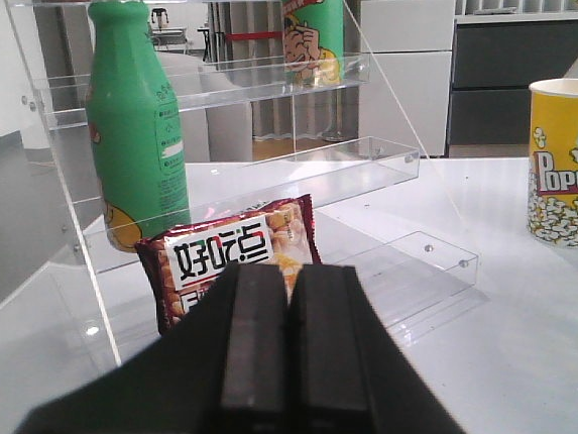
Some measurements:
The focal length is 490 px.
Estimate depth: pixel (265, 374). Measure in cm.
7.9cm

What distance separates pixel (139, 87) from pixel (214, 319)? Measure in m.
0.287m

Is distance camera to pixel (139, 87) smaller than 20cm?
No

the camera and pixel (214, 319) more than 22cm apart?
No

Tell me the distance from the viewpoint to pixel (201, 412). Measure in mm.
66mm

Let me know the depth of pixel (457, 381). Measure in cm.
38.5cm

